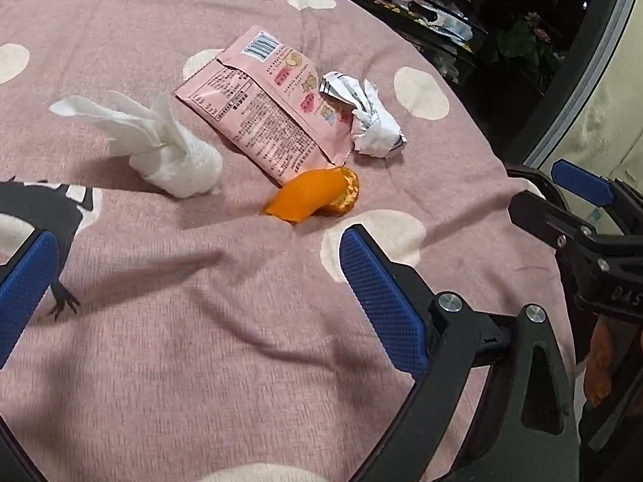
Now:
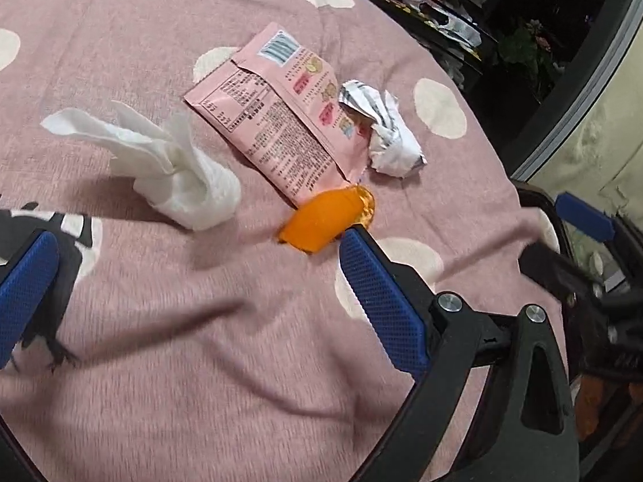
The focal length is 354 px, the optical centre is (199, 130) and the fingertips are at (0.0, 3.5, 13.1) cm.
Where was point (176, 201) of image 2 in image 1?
[164, 171]
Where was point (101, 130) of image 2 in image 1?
[100, 112]
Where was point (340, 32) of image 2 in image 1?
[320, 30]
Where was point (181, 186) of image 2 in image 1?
[168, 158]
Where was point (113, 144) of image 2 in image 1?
[109, 123]
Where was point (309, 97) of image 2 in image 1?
[290, 88]
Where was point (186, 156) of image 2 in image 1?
[171, 131]
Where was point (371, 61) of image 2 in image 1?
[350, 54]
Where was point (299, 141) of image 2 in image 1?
[283, 127]
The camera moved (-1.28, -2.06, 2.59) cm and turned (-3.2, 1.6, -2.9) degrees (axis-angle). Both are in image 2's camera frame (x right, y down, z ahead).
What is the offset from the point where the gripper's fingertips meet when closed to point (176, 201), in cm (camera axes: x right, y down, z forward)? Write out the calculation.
Match in image 1: (164, 171)
Lens distortion: small
Corrected for the turn = (164, 171) rotated by (3.2, -1.6, 2.9) degrees = (153, 149)
Disparity in y = 149 - 201 = -52 px
Pixels from centre = 149 - 130 = 19 px
Depth = (focal length * move down - pixels from centre * move ahead) / disparity = (354 * (-2.06) - 19 * 2.59) / (-52) = (-729.24 - 49.21) / (-52) = -778.45 / (-52) = 15.0 cm
Right of the camera = (x - centre x) * depth / focal length = (176 - 199) * 15.0 / 354 = -1.0 cm
Down from the camera = (y - centre y) * depth / focal length = (201 - 130) * 15.0 / 354 = 3.0 cm
Offset = (right, down, depth) - fingertips = (-1.0, 3.0, 15.0) - (0.0, 3.5, 13.1) = (-1.0, -0.5, 1.9) cm
If I closed now, would that point be between the fingertips? no
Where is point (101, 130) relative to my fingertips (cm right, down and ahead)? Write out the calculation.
Match in image 1: (100, 112)
Lens distortion: small
Corrected for the turn = (100, 112) rotated by (3.2, -1.6, 2.9) degrees = (90, 87)
Disparity in y = 87 - 130 = -43 px
Pixels from centre = 87 - 130 = -43 px
Depth = (focal length * move down - pixels from centre * move ahead) / disparity = (354 * (-2.06) - (-43) * 2.59) / (-43) = (-729.24 - (-111.37)) / (-43) = -617.87 / (-43) = 14.4 cm
Right of the camera = (x - centre x) * depth / focal length = (101 - 199) * 14.4 / 354 = -4.0 cm
Down from the camera = (y - centre y) * depth / focal length = (130 - 130) * 14.4 / 354 = 0.0 cm
Offset = (right, down, depth) - fingertips = (-4.0, 0.0, 14.4) - (0.0, 3.5, 13.1) = (-4.0, -3.5, 1.3) cm
If I closed now, would that point be between the fingertips? no
